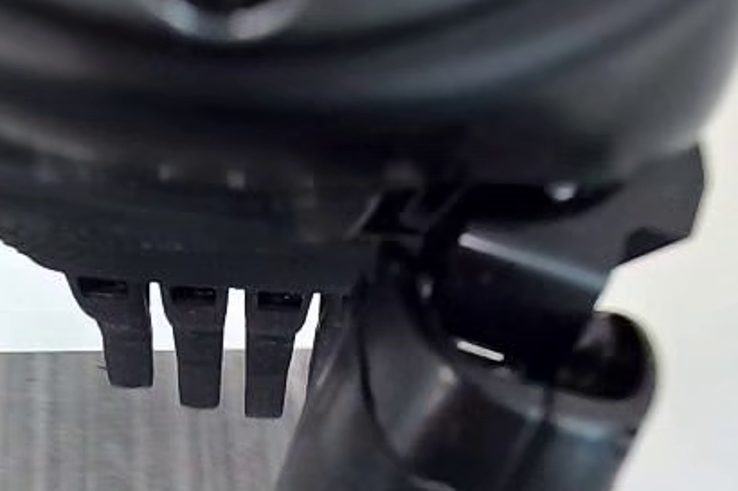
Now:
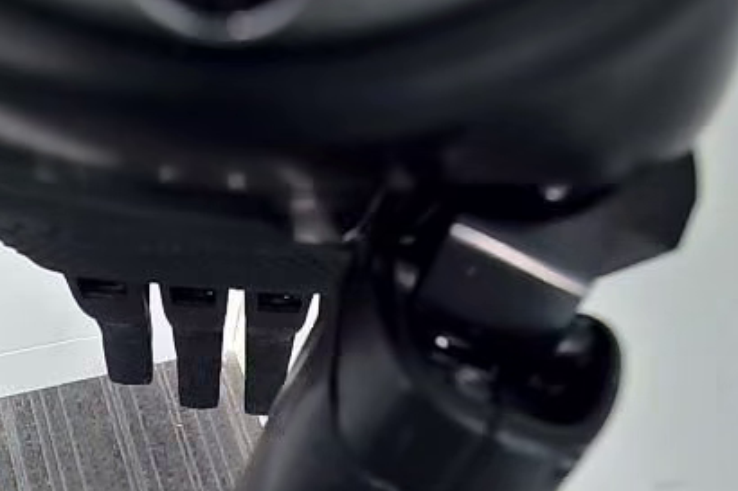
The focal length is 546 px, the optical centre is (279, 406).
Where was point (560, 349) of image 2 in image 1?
on the gripper
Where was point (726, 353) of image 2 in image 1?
out of view
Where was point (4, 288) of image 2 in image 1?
hidden
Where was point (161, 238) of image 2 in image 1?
on the gripper
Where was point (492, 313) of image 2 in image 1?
on the gripper
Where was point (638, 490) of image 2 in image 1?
out of view
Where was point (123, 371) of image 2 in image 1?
on the gripper
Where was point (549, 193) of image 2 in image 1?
on the gripper
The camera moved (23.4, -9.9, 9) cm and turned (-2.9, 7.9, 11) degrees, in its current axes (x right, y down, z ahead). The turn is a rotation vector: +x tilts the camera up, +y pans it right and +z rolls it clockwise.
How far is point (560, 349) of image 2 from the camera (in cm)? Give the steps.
In image 1: it moves with the camera, so can't triangulate
Estimated depth: about 5.6 cm
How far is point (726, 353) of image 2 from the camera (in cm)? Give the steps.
In image 1: out of view, so can't triangulate
Estimated depth: about 12.5 cm
